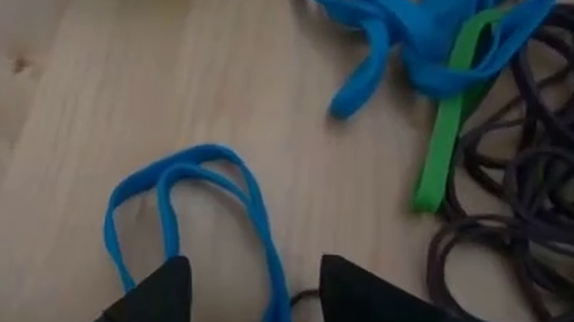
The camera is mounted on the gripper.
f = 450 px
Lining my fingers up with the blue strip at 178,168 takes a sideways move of 0.022 m left.
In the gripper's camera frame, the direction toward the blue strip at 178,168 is up.
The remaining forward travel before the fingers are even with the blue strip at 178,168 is 0.031 m.
